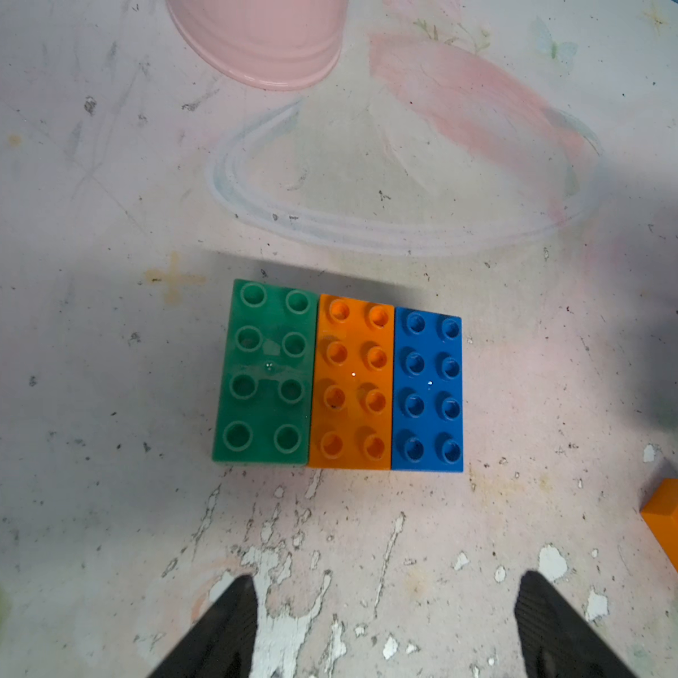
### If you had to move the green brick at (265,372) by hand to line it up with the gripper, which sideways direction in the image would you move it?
right

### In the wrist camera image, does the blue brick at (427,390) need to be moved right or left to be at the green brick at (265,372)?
left

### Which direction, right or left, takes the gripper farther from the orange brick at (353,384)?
right

